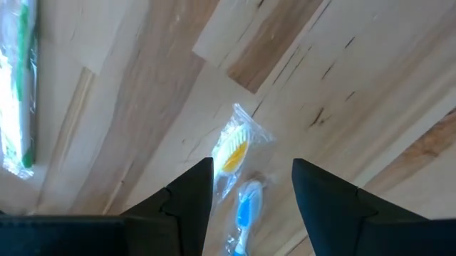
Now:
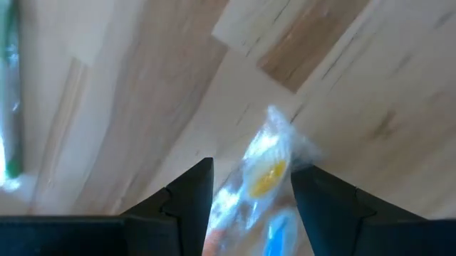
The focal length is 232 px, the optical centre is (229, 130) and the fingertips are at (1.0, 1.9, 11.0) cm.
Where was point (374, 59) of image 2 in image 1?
[308, 69]
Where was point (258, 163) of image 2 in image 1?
[229, 147]
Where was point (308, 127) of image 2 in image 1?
[264, 119]
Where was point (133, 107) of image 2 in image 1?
[132, 107]
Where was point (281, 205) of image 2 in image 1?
[247, 178]
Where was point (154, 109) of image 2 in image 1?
[148, 108]
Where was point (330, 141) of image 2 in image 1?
[280, 129]
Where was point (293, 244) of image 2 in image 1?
[259, 210]
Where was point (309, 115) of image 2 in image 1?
[264, 110]
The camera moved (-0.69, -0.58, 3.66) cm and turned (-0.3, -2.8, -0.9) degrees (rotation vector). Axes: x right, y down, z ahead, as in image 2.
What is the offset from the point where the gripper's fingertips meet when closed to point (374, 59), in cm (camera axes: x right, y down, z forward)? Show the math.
Same point in image 1: (308, 69)
Lens distortion: small
Without the rotation = (308, 69) rotated by (0.3, 2.8, 0.9) degrees = (322, 68)
Disparity in x = 322 - 374 = -52 px
Pixels from centre = 322 - 229 = 93 px
Depth = (focal length * move right - pixels from centre * move ahead) / disparity = (232 * (-0.69) - 93 * 3.66) / (-52) = (-160.08 - 340.38) / (-52) = -500.46 / (-52) = 9.6 cm
Right of the camera = (x - centre x) * depth / focal length = (374 - 229) * 9.6 / 232 = 6.0 cm
Down from the camera = (y - centre y) * depth / focal length = (59 - 130) * 9.6 / 232 = -2.9 cm
Offset = (right, down, depth) - fingertips = (6.0, -2.9, 9.6) - (1.0, 1.9, 11.0) = (5.0, -4.8, -1.4) cm
Between the fingers? no
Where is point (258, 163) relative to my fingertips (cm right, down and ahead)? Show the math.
Same point in image 1: (229, 147)
Lens distortion: small
Without the rotation = (229, 147) rotated by (0.3, 2.8, 0.9) degrees = (240, 146)
Disparity in x = 240 - 258 = -18 px
Pixels from centre = 240 - 229 = 11 px
Depth = (focal length * move right - pixels from centre * move ahead) / disparity = (232 * (-0.69) - 11 * 3.66) / (-18) = (-160.08 - 40.26) / (-18) = -200.34 / (-18) = 11.1 cm
Right of the camera = (x - centre x) * depth / focal length = (258 - 229) * 11.1 / 232 = 1.4 cm
Down from the camera = (y - centre y) * depth / focal length = (163 - 130) * 11.1 / 232 = 1.6 cm
Offset = (right, down, depth) - fingertips = (1.4, 1.6, 11.1) - (1.0, 1.9, 11.0) = (0.4, -0.3, 0.1) cm
Between the fingers? yes
